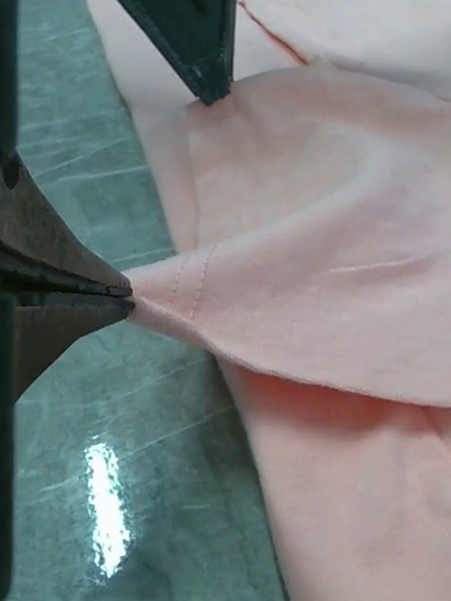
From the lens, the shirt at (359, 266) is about 17.6 cm away.
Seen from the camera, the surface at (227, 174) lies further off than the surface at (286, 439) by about 9.7 cm.
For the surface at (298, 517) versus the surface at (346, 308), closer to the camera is the surface at (298, 517).
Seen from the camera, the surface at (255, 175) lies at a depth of 23.5 cm.
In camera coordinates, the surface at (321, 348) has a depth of 15.8 cm.
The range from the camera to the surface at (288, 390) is 15.6 cm.
